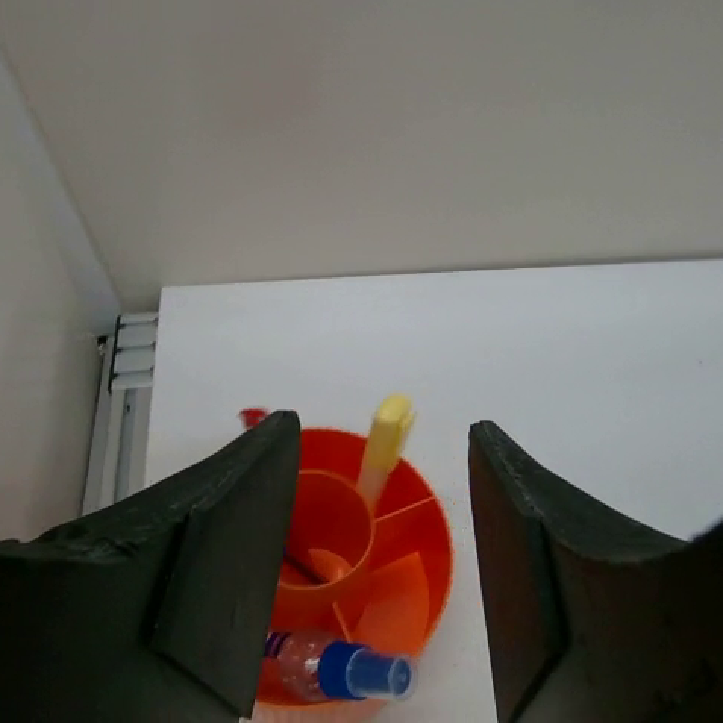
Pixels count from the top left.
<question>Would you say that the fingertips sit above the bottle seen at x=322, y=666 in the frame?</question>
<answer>yes</answer>
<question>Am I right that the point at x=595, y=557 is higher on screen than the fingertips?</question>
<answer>no</answer>
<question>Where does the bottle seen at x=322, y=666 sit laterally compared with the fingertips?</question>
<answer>3.0 cm left</answer>
